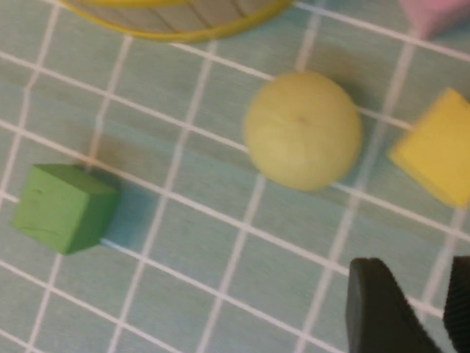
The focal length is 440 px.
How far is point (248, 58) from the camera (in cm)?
24.5
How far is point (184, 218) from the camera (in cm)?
25.3
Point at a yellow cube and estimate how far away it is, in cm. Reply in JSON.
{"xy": [454, 147], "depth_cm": 18.9}
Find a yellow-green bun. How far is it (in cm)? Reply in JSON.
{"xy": [303, 129], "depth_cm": 20.0}
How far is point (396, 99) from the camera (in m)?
0.228
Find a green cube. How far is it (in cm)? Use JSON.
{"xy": [63, 206], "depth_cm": 22.8}
